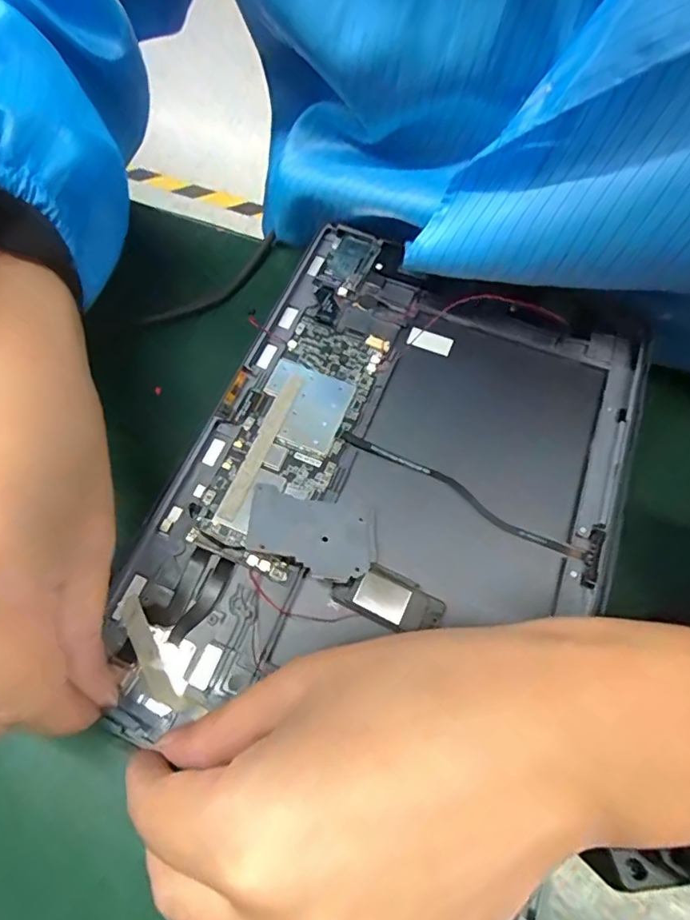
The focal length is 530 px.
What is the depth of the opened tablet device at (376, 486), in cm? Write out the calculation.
Edge pixels: (113, 584), (609, 584)
True span ≈ 21.2 cm
Span in pixels = 609 - 113 = 496 px
Depth = focal length × true span / span in pixels = 530 × 21.2 / 496 = 22.7 cm
